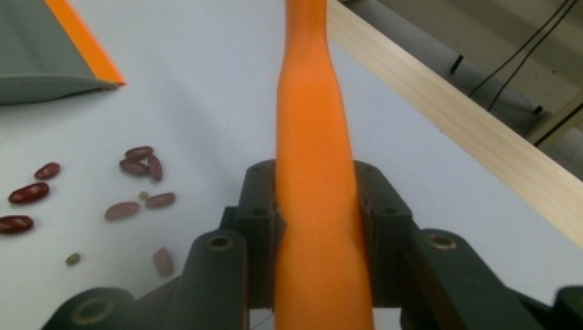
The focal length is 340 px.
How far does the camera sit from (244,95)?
0.23 m

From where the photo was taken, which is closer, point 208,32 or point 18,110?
point 18,110

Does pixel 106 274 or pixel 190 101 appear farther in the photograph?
pixel 190 101

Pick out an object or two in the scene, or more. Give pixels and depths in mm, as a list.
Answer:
- grey dustpan (2, 44): 212 mm

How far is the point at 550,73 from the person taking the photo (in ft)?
3.59

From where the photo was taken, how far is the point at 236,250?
0.07 metres

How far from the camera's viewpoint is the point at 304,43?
0.297 feet

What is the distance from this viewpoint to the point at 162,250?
0.505 feet

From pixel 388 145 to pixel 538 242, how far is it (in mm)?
105

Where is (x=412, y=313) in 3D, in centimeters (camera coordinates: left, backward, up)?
(-2.5, -7.0, -3.1)

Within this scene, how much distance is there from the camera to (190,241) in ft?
0.53

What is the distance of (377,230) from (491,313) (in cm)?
2.8

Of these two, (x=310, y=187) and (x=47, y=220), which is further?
(x=47, y=220)

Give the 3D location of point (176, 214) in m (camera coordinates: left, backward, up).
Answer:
(0.057, -0.168, -0.025)

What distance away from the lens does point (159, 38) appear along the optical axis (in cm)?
25.5

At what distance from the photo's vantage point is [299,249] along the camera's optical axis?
0.08m

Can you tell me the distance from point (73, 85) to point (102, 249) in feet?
0.34

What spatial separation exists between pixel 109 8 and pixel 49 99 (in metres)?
0.11
